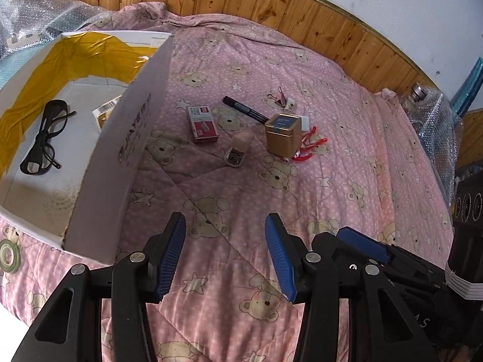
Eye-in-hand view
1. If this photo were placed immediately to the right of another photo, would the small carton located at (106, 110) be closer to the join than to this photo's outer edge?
yes
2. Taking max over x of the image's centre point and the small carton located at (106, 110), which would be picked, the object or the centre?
the centre
